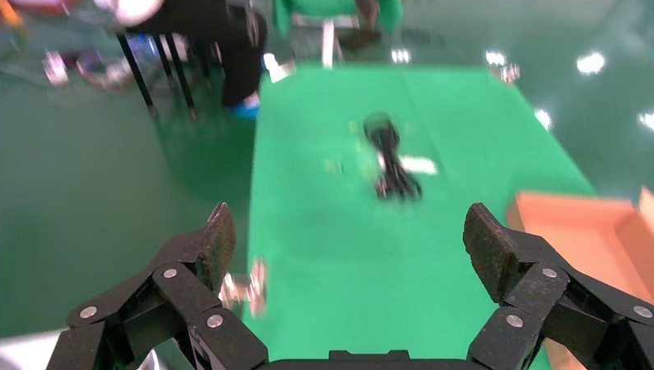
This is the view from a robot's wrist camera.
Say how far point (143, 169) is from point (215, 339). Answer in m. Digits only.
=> 1.44
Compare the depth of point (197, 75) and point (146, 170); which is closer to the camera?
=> point (146, 170)
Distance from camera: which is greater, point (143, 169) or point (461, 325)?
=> point (143, 169)
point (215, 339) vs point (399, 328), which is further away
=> point (399, 328)
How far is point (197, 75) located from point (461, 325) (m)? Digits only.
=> 1.74
